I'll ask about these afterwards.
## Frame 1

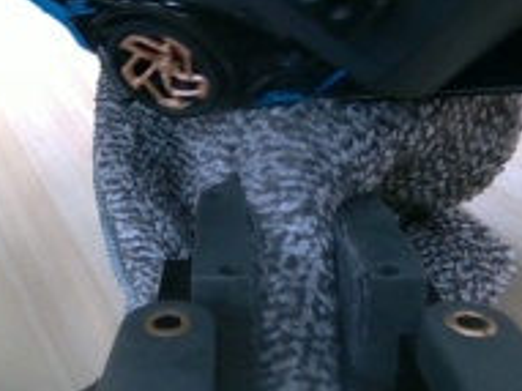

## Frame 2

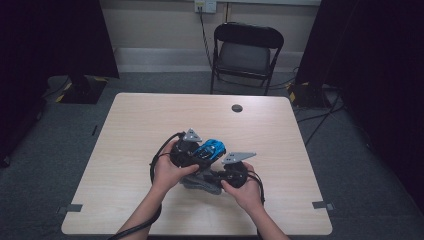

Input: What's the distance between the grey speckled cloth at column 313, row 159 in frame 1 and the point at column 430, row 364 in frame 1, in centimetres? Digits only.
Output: 3.5
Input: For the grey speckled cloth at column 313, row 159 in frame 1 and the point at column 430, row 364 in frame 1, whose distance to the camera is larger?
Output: grey speckled cloth at column 313, row 159 in frame 1
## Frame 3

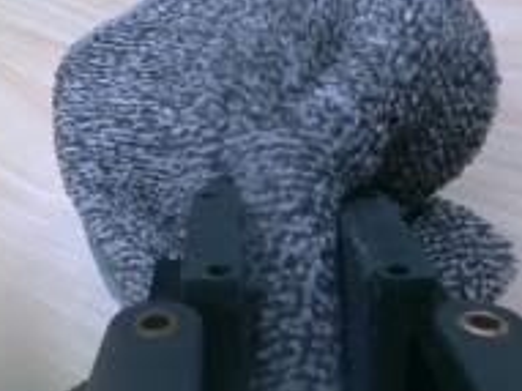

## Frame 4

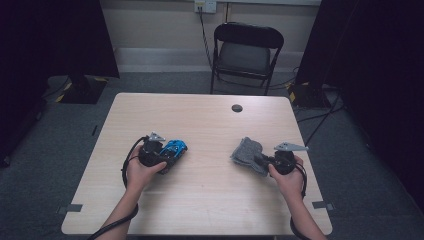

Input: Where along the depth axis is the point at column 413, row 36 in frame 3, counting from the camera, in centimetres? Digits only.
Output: 9.5
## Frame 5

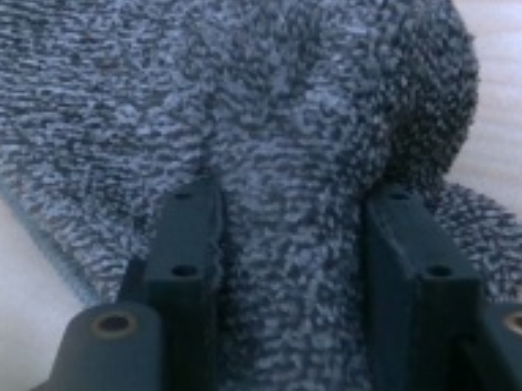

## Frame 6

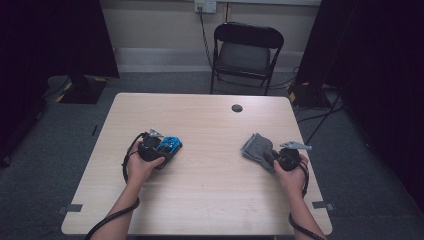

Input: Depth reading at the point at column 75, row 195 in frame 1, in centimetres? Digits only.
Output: 22.3
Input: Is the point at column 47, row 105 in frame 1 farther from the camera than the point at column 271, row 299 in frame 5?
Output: Yes
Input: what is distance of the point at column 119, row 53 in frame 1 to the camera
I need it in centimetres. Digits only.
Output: 10.1
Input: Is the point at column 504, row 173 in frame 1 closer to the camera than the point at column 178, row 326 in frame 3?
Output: No
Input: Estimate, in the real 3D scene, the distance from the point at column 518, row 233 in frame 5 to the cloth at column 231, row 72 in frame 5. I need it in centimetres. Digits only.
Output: 6.4
